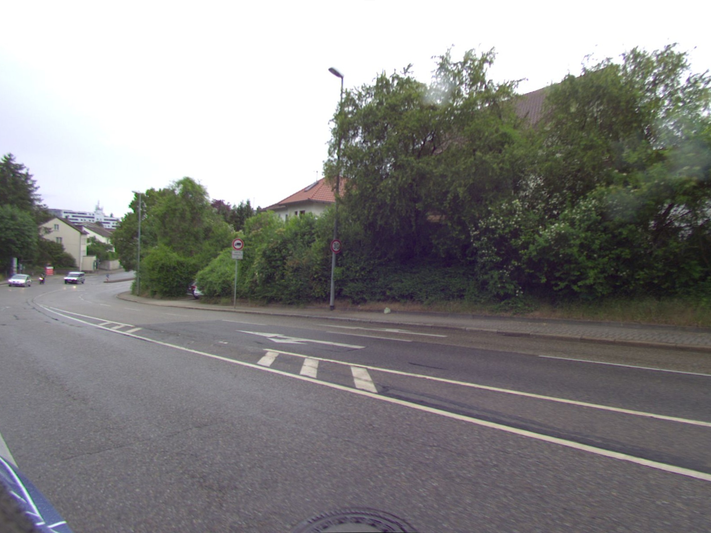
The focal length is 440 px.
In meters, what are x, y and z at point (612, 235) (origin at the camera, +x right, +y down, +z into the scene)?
(7.02, -0.83, 11.86)

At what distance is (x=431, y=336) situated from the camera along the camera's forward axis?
39.6ft

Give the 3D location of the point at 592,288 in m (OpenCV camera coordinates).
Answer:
(7.11, 0.65, 13.06)

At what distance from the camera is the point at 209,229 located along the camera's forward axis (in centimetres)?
4290

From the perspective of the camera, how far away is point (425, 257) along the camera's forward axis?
1799 cm

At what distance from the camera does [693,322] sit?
1091 centimetres

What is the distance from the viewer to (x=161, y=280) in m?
36.9

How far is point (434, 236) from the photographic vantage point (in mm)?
16543

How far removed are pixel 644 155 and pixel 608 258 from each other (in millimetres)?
2795

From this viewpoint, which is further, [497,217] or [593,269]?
[497,217]

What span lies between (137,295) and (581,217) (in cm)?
4398

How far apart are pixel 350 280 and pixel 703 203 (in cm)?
1267

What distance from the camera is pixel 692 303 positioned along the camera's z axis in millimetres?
11356

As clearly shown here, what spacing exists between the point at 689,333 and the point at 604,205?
3758mm

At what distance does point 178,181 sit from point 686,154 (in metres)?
39.2

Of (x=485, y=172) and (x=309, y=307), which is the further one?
(x=309, y=307)

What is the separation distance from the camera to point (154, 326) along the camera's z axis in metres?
15.0

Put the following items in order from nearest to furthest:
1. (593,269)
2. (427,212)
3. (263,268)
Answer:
(593,269), (427,212), (263,268)

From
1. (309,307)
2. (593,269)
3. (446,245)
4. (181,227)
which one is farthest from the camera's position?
(181,227)

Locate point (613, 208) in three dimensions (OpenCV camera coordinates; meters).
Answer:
(7.39, -1.61, 12.40)

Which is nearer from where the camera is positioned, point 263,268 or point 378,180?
point 378,180

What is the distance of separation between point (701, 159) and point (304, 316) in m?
14.2

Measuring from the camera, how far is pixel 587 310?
1288 cm
